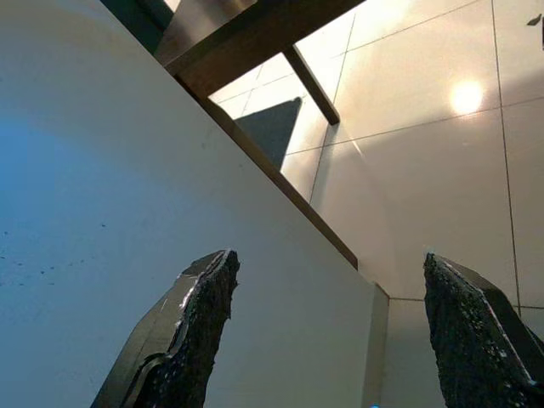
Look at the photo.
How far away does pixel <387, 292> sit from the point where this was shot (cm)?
81.3 cm from the camera.
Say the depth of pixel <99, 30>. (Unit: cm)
33.1 cm from the camera.
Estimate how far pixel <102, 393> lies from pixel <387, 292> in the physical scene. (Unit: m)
I'd say 0.825 m.
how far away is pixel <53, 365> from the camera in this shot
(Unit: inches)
Around 10.0 in.
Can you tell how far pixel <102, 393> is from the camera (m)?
0.065 m or so.
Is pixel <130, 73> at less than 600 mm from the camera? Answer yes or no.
Yes
